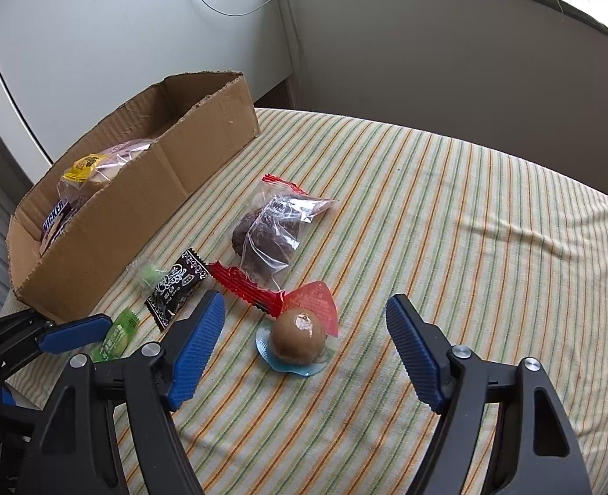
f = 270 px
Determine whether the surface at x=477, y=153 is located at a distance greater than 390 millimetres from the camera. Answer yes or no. No.
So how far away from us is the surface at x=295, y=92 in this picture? 698 millimetres.
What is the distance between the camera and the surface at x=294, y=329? 120 millimetres.
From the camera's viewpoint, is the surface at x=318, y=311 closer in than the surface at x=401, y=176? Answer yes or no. Yes.
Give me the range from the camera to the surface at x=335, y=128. 224 millimetres.
